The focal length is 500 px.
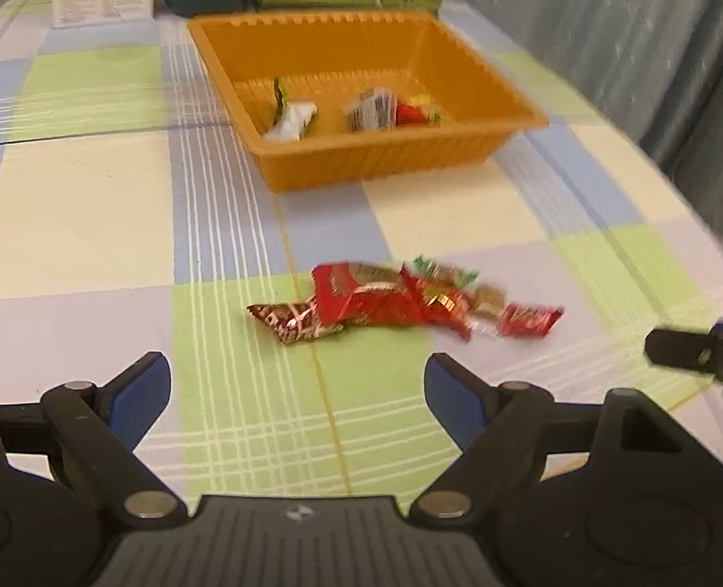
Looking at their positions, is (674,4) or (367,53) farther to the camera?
(674,4)

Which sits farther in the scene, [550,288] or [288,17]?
[288,17]

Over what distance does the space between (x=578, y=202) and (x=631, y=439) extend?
1.316 ft

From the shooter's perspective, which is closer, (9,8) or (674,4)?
(9,8)

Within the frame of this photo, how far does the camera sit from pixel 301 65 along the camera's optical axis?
1.512ft

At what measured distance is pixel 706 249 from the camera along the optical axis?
441 millimetres

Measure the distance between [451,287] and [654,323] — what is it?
0.189m

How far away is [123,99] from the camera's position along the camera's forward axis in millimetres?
403

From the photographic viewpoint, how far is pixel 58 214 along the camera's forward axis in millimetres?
305

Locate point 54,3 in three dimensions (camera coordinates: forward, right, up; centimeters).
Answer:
(45.2, -36.8, 35.0)

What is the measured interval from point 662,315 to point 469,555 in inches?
15.40

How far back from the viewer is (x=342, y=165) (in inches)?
14.01

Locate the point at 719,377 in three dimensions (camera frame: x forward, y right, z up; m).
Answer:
(0.175, 0.156, -0.041)

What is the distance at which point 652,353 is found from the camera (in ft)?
0.684

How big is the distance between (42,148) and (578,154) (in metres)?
0.528

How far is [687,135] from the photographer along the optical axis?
1.266 m

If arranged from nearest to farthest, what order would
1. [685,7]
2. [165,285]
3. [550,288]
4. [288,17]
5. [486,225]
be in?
[165,285] < [550,288] < [486,225] < [288,17] < [685,7]

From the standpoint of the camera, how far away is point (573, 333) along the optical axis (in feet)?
1.099

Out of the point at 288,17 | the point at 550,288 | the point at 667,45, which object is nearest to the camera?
the point at 550,288

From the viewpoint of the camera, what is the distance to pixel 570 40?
106.7 centimetres

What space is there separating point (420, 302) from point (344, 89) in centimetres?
27.3

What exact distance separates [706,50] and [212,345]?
4.933 ft

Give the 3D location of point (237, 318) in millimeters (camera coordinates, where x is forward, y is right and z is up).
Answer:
(289, -72, -15)
